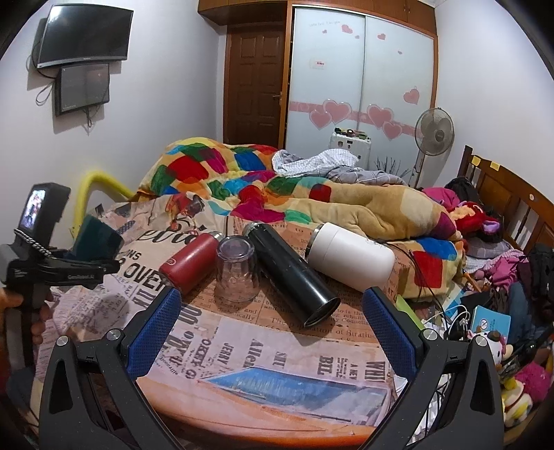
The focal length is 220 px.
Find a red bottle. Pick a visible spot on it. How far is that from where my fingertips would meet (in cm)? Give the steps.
Where the fingertips would meet: pixel (272, 288), depth ≈ 12.9 cm
Red bottle: pixel (185, 269), depth ≈ 29.9 cm
Forward = object depth - fingertip depth = 29.9 - 12.9 = 17.0 cm
Right of the fingertips ≈ -12.7 cm
Down from the fingertips ≈ 2.4 cm
Total distance = sqrt(forward^2 + right^2 + down^2) = sqrt(17.0^2 + (-12.7)^2 + 2.4^2) = 21.4 cm
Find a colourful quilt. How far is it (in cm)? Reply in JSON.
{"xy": [235, 178], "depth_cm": 94.0}
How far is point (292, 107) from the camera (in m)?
1.881
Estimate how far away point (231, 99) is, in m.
2.454
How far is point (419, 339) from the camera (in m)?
0.064
